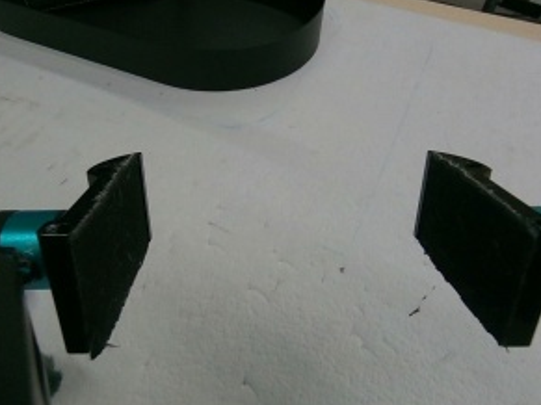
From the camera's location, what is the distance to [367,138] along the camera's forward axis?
0.775 ft

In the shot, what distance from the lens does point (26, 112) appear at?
24.3cm

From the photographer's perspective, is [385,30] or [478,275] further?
[385,30]

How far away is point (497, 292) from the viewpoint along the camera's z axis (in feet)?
0.276

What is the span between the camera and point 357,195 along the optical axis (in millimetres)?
208

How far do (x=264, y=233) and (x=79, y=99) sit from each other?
0.516ft

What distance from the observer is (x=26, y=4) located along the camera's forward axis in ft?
1.043

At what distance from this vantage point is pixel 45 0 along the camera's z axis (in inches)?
12.49

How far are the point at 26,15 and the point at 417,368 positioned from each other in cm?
32.5

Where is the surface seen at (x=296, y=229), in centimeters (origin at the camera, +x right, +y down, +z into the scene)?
(1.2, 1.3, 19.3)

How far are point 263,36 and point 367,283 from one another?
0.704 feet

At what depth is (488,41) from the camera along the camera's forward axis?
31.0cm

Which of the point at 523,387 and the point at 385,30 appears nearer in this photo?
the point at 523,387

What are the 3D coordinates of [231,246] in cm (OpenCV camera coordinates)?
(-1.8, 2.0, 18.6)

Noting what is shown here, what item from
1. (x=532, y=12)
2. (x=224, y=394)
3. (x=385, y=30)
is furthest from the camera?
(x=532, y=12)

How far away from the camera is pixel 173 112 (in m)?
0.247

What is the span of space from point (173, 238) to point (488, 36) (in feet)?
0.942

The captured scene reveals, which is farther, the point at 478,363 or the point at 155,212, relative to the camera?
the point at 155,212

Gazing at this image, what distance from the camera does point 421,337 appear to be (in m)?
0.162

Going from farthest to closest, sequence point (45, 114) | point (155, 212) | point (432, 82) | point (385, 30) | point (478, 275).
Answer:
point (385, 30) → point (432, 82) → point (45, 114) → point (155, 212) → point (478, 275)

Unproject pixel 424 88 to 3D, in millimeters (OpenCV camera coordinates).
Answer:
(101, -75, 270)

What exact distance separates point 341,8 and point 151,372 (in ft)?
1.033

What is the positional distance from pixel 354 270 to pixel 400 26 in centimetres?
23.1
